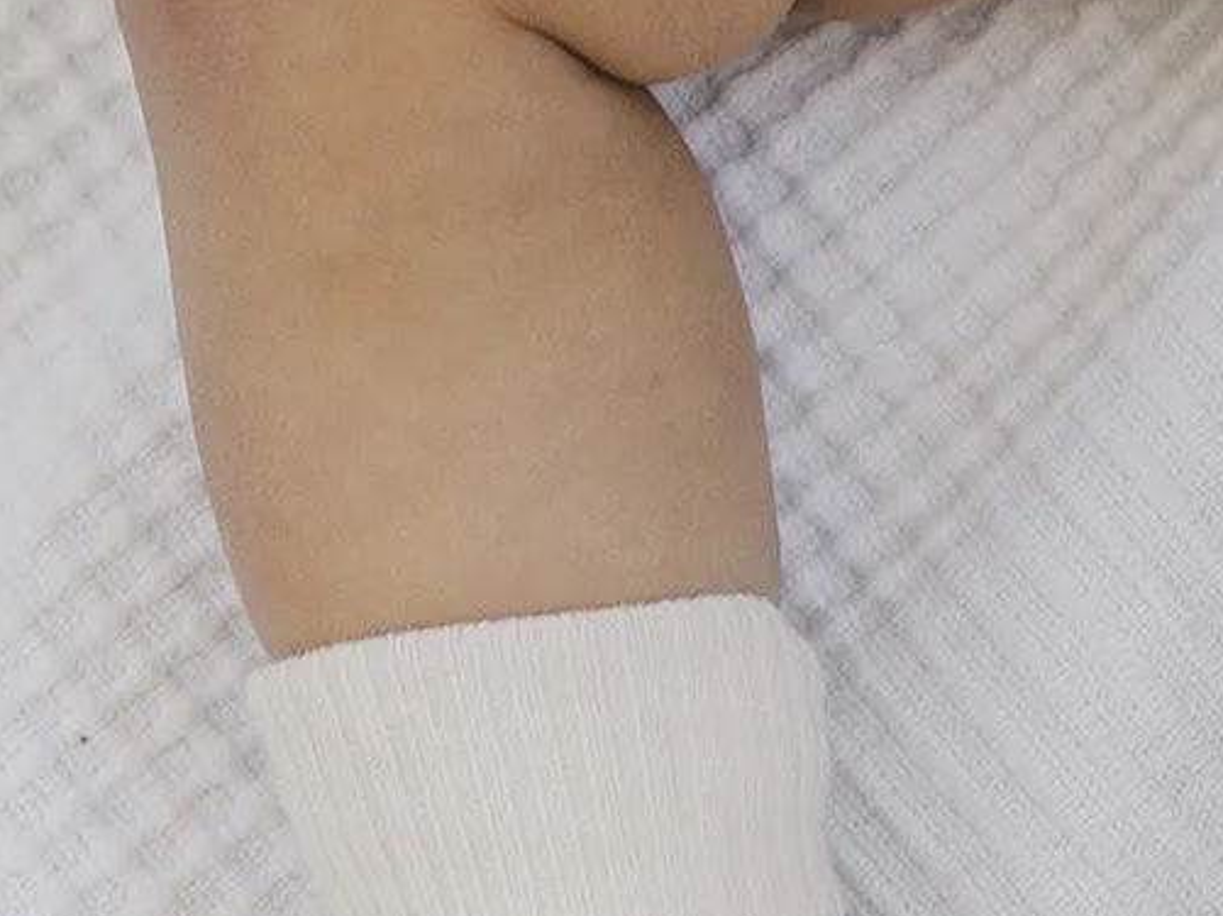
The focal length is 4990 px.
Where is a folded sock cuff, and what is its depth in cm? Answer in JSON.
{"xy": [557, 787], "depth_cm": 52.3}
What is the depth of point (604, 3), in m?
0.538
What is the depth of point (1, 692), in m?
0.578
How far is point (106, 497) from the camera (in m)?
0.583
